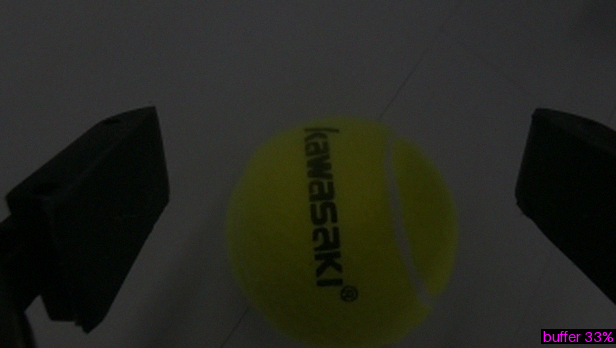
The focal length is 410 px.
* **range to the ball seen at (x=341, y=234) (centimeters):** 9.0
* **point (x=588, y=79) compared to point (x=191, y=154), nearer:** point (x=191, y=154)
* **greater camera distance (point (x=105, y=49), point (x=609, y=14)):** point (x=609, y=14)
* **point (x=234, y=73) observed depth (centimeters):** 16.3
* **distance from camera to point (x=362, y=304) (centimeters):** 9.2
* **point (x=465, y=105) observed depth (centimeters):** 18.0
